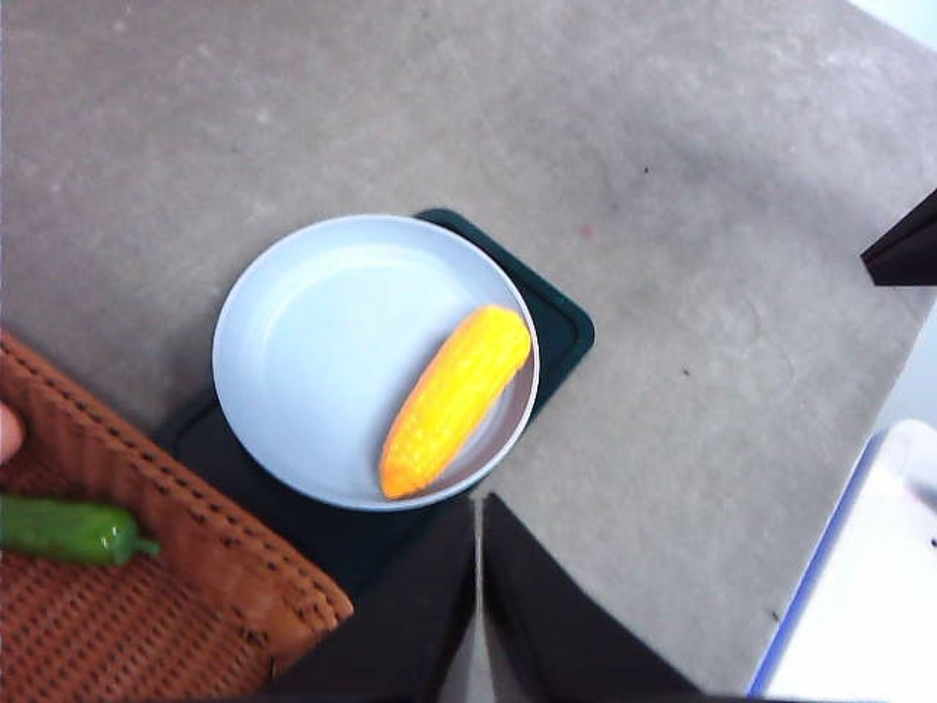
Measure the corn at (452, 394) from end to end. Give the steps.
Real size ≈ 14.1 cm
Endpoints: (384, 490), (512, 313)
Size in the image = sqrt((512 - 384)^2 + (490 - 313)^2) = 218 px
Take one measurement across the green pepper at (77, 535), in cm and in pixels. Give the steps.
Real size ≈ 2.8 cm
Endpoints: (75, 561), (81, 503)
Size in the image = sqrt((81 - 75)^2 + (561 - 503)^2) = 58 px
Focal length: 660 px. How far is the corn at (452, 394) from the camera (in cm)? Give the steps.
Distance = focal length * real size / size in the image = 660 * 14.1 / 218 = 42.7 cm
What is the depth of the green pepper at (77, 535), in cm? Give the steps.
Distance = focal length * real size / size in the image = 660 * 2.8 / 58 = 31.9 cm
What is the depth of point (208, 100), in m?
0.538
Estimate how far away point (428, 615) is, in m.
0.080
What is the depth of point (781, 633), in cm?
40.3
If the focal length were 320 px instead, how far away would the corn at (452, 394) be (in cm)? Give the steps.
Distance = focal length * real size / size in the image = 320 * 14.1 / 218 = 20.7 cm
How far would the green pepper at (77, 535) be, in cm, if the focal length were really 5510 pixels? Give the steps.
Distance = focal length * real size / size in the image = 5510 * 2.8 / 58 = 266.0 cm
